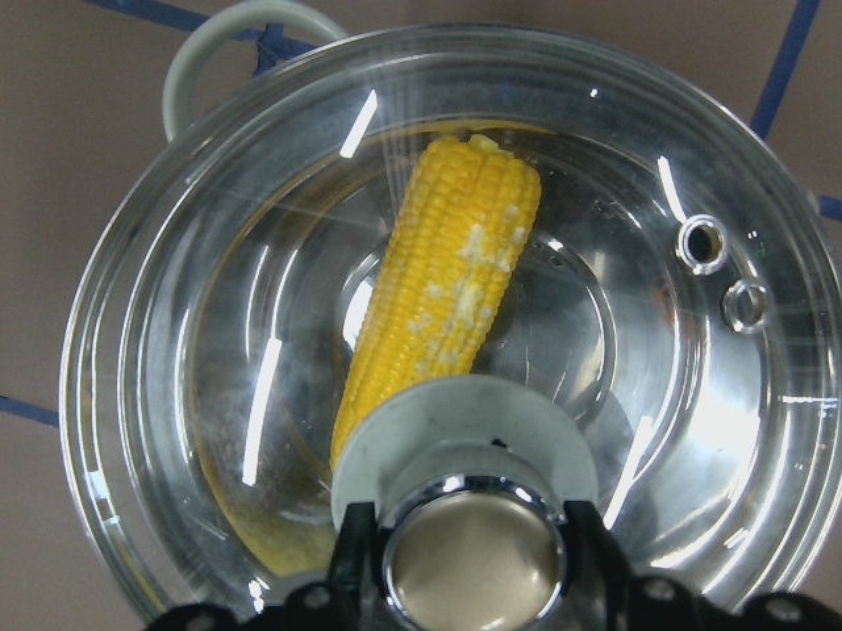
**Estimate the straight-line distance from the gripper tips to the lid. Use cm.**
14.6 centimetres

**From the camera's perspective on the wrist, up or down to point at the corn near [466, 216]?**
up

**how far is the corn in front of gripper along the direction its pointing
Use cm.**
7.0 centimetres

